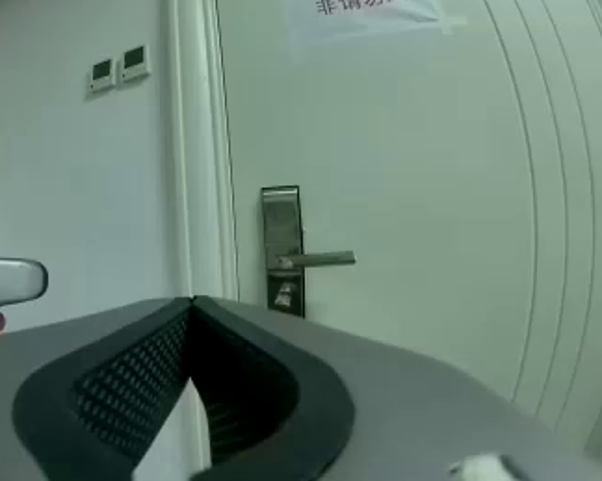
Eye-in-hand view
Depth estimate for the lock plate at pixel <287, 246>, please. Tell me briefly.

The depth is 53.4 centimeters.

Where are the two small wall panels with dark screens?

On the wall, left of the door frame

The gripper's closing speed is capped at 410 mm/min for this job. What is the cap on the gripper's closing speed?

410 mm/min

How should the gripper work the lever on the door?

Press down near its free end with steady, gentle force, then push or pull the door once it unlatches.

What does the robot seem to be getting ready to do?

It seems to be approaching a closed door to open it by its handle.

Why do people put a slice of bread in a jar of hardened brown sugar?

The sugar takes up moisture from the bread and becomes soft again.

